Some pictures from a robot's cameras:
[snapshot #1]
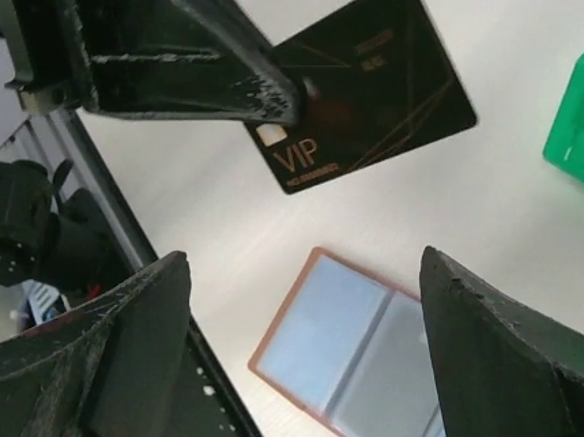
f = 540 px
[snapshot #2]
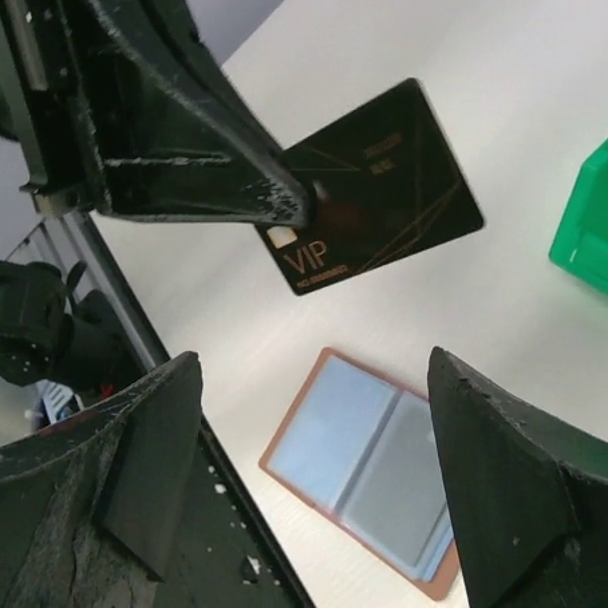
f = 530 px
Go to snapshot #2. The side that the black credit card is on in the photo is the right.
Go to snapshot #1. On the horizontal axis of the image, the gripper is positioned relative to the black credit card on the left.
